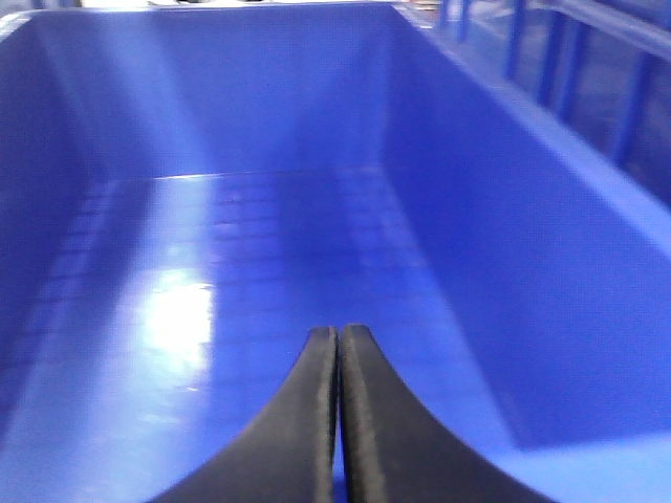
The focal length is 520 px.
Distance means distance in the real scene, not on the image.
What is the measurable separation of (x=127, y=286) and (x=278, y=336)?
13.6 centimetres

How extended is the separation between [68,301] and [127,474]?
0.17 m

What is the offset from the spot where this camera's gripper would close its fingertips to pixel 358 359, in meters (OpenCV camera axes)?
(0.004, -0.007, -0.022)

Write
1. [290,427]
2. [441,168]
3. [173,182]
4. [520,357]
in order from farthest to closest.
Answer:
[173,182], [441,168], [520,357], [290,427]

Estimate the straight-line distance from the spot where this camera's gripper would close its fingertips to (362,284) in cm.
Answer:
29.1

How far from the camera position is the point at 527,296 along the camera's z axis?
270 millimetres

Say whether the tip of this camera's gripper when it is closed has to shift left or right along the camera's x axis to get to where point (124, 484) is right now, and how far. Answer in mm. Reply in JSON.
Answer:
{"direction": "left", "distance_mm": 111}

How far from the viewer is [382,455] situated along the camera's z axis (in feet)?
0.23

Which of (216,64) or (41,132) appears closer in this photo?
(41,132)

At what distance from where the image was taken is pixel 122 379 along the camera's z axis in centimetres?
33.6

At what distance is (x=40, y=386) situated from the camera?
333 mm

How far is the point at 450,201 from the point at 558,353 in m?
0.15

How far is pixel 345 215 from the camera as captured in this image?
0.49m

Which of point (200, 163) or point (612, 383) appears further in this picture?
point (200, 163)

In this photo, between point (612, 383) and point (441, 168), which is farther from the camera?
point (441, 168)

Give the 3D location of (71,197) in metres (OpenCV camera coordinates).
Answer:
(-0.245, -0.036, 0.487)

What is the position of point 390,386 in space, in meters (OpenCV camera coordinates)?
(0.009, 0.026, 0.089)

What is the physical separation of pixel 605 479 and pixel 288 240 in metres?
0.37

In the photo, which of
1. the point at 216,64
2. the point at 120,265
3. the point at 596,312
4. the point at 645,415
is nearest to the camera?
the point at 645,415

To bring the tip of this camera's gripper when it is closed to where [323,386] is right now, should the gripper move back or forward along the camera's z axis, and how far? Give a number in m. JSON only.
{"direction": "back", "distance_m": 0.031}

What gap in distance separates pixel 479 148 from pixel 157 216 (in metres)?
0.31

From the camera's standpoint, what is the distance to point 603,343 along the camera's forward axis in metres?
0.21

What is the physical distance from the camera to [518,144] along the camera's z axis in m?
0.27

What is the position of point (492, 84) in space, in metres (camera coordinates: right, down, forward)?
(0.092, -0.090, 0.308)

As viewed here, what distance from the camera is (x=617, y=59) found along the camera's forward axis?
0.46 metres

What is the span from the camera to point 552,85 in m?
0.61

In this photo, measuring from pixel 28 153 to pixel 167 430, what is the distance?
0.837 ft
